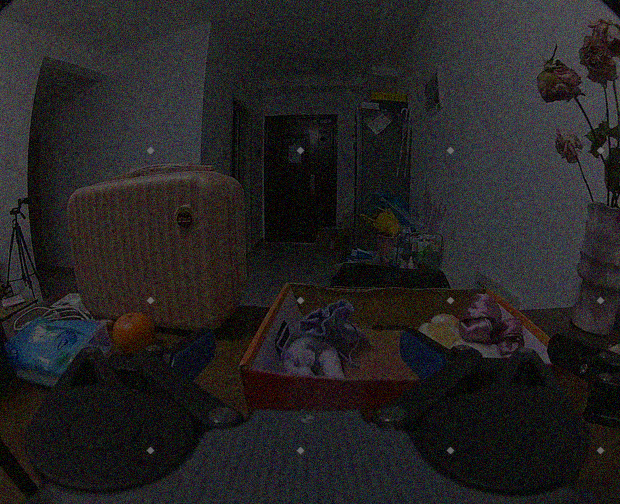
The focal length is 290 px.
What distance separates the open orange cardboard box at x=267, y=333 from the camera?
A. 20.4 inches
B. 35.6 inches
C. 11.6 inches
C
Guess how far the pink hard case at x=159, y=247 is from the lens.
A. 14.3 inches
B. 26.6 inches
A
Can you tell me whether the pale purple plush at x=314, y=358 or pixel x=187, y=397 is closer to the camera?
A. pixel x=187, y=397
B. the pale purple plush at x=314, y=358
A
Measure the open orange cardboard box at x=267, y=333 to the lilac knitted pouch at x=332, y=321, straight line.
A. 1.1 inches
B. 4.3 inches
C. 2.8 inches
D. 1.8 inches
C
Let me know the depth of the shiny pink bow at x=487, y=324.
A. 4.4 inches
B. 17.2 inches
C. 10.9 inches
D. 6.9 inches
C
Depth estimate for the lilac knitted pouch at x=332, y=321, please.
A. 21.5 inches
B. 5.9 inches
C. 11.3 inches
C
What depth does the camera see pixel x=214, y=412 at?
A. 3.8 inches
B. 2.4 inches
B
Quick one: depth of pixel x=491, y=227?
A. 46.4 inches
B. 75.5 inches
A
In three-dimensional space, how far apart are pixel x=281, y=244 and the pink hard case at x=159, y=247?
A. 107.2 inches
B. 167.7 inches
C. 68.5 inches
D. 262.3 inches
B
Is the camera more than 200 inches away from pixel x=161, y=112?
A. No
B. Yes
A
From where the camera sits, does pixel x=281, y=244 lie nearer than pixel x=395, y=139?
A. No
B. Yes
A
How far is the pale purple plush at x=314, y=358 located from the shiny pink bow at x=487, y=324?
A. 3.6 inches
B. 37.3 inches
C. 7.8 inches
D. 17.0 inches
C
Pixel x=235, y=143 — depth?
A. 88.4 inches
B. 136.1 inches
B
